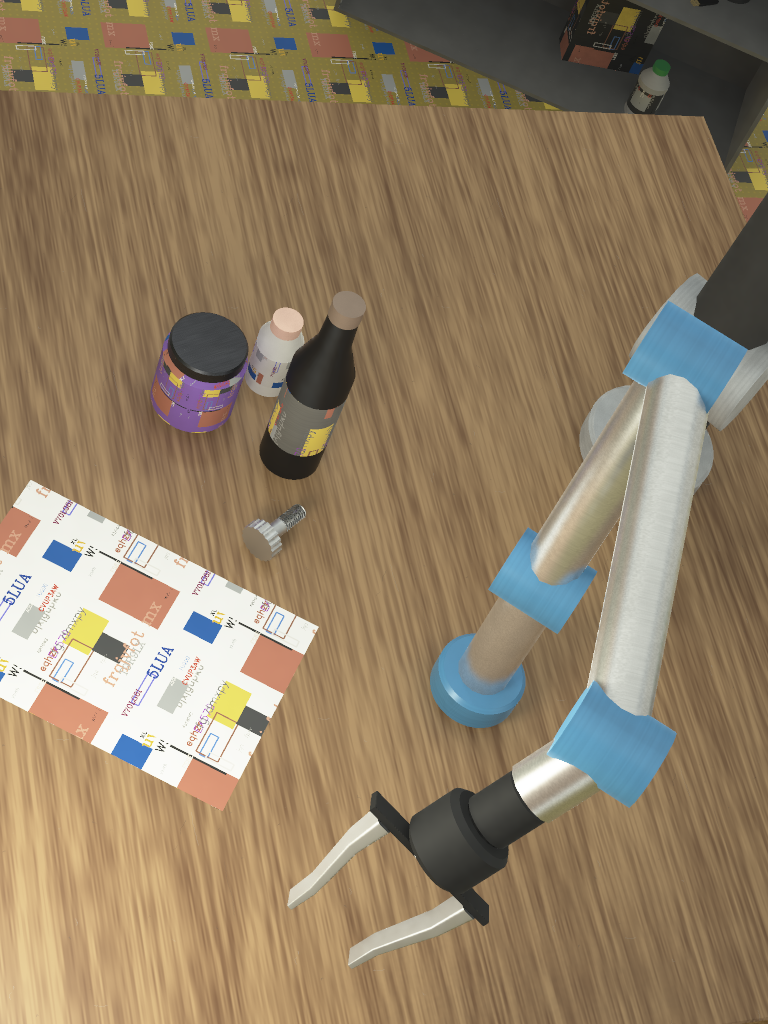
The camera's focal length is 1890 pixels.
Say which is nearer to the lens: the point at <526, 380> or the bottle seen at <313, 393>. the bottle seen at <313, 393>
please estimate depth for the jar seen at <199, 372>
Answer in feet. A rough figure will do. roughly 6 ft
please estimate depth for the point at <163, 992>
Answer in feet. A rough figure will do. roughly 5 ft
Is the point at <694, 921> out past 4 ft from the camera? yes
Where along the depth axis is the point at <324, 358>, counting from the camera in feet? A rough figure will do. roughly 6 ft
